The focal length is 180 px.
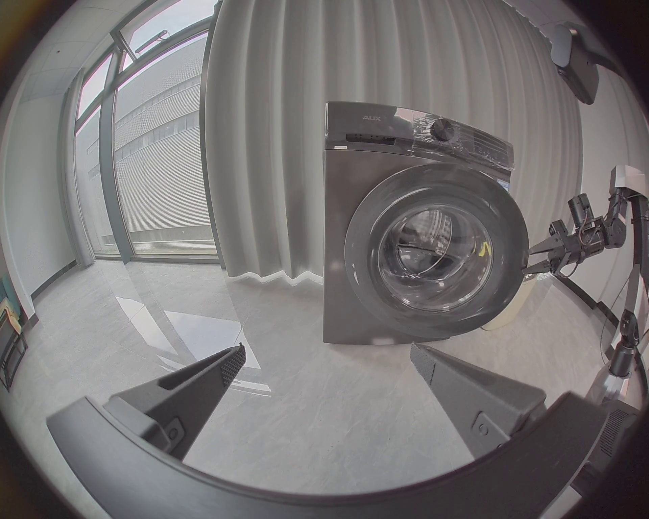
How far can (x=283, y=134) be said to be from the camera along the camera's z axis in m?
0.756

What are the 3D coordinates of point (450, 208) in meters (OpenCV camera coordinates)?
(0.357, -0.144, 0.419)

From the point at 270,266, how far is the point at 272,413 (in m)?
0.852

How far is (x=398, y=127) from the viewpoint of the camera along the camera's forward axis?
333mm

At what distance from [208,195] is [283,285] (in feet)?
2.510

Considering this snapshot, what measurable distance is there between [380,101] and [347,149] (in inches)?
25.73

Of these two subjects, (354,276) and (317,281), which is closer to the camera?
(354,276)

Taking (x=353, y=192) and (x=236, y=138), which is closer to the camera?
(x=353, y=192)

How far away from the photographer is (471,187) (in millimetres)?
380

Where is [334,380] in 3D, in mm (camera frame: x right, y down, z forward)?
(38, 439, 556)

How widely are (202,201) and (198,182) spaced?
0.148 metres

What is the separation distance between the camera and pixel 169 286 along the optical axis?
3.335 feet

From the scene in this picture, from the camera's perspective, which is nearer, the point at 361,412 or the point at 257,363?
the point at 361,412

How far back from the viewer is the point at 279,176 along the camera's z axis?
86.3 centimetres

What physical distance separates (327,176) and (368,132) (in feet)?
0.471

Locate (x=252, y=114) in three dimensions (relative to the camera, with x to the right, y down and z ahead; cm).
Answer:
(-37.3, -75.8, 71.4)

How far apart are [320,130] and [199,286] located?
1213 mm

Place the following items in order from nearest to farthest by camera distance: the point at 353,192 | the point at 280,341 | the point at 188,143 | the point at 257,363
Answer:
1. the point at 353,192
2. the point at 257,363
3. the point at 280,341
4. the point at 188,143

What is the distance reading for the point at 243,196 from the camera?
3.019 feet

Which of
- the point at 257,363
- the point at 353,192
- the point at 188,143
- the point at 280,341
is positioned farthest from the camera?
the point at 188,143

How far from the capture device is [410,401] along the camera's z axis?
0.462 m

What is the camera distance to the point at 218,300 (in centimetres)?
93.4

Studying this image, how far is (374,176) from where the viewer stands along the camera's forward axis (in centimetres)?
39.8
